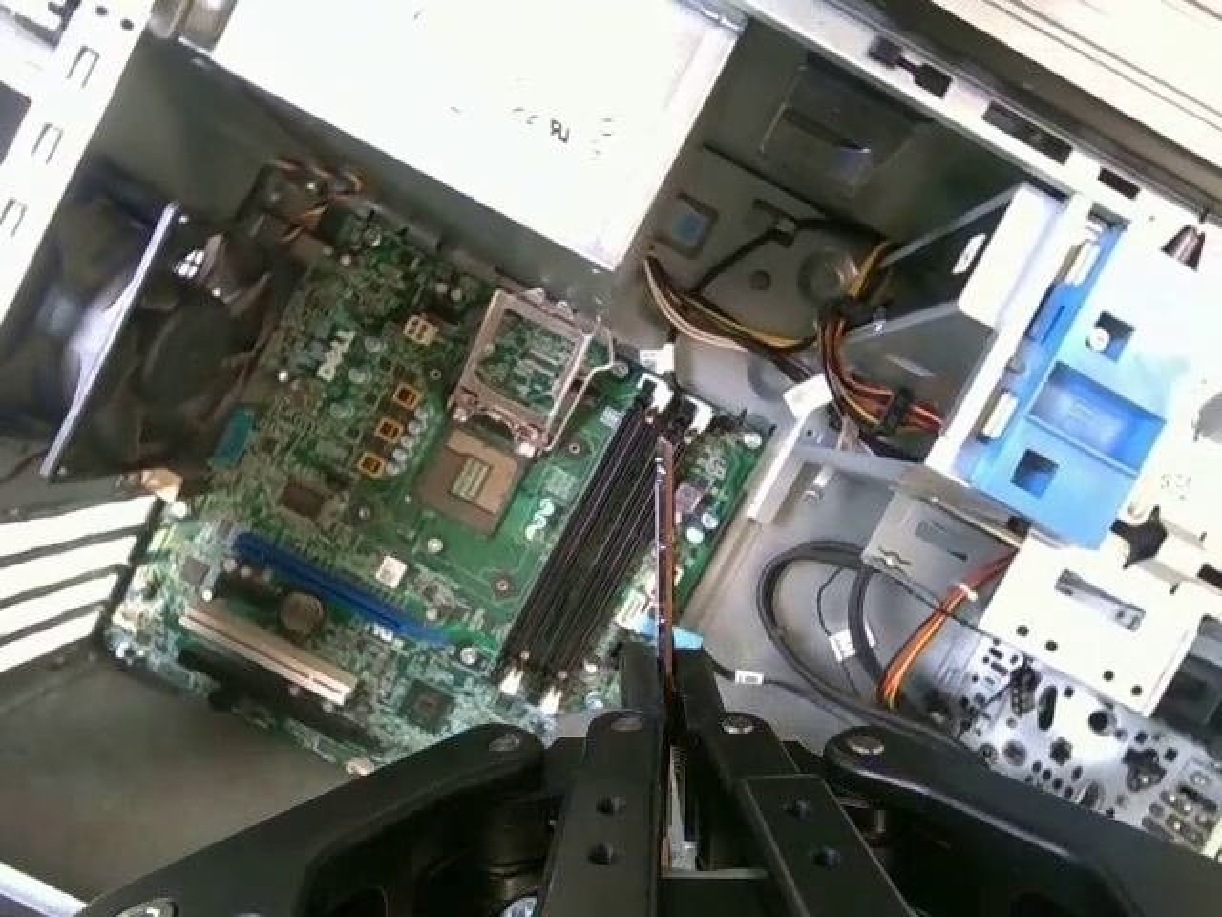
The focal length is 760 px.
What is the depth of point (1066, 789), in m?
0.292
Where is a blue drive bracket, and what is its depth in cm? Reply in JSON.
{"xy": [1100, 363], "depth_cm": 20.8}
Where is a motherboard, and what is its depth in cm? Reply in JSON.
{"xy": [409, 558], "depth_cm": 36.6}
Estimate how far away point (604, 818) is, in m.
0.087
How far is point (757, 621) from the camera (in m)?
0.386
